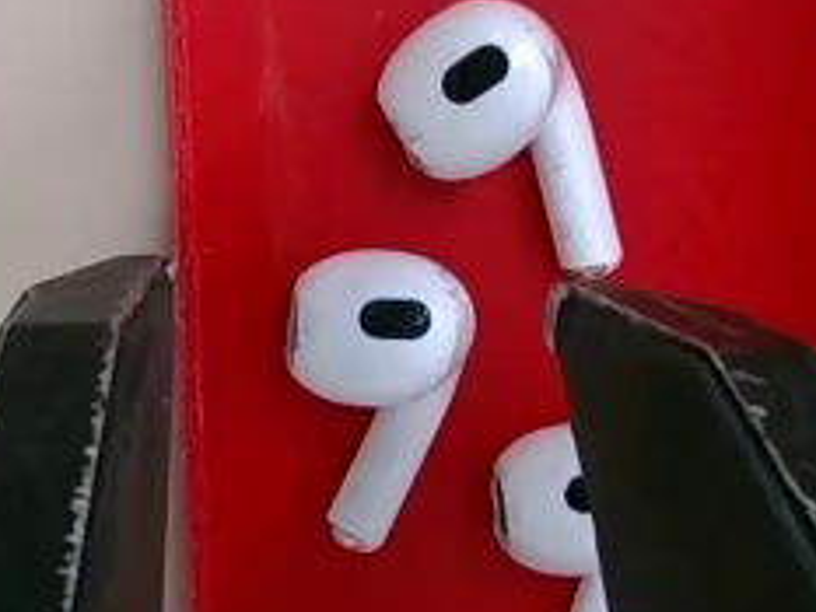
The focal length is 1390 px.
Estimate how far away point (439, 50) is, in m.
0.130
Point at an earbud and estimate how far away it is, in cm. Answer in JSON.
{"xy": [478, 85], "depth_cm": 12.8}
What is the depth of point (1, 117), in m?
0.132
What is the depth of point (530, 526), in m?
0.136
